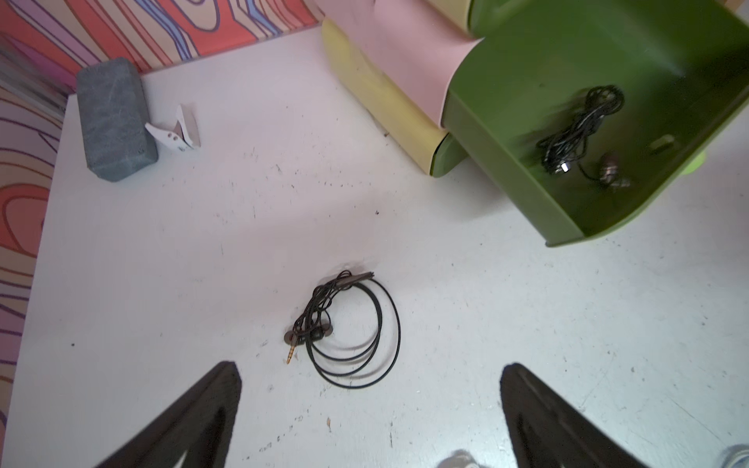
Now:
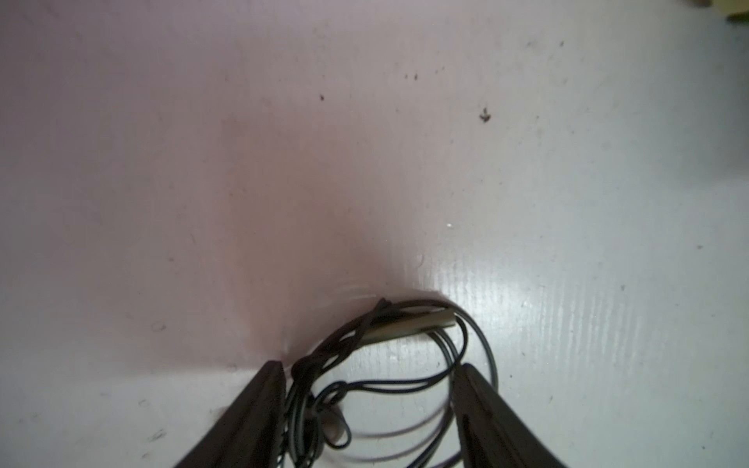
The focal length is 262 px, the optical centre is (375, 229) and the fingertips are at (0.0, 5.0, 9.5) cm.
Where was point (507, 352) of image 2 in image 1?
[407, 298]
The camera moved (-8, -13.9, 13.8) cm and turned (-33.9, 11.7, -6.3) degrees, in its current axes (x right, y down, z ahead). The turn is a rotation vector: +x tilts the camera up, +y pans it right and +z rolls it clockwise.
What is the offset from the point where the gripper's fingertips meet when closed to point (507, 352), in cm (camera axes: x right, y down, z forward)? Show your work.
Match in image 1: (407, 298)
Lens distortion: small
Corrected for the turn = (407, 298) rotated by (33.9, -11.7, 6.3) degrees = (353, 138)
Disparity in y = 138 - 352 = -214 px
Pixels from centre = 138 - 229 = -91 px
Depth = (focal length * move down - pixels from centre * move ahead) / disparity = (262 * (-13.9) - (-91) * 13.8) / (-214) = (-3641.8 - (-1255.8)) / (-214) = -2386 / (-214) = 11.1 cm
Right of the camera ~ 5.6 cm
Down from the camera ~ 4.9 cm
From the fingertips = (right, down, depth) - fingertips = (5.6, 4.9, 11.1) - (0.0, 5.0, 9.5) = (5.6, -0.1, 1.6) cm
Would closing now pinch that exact spot? no
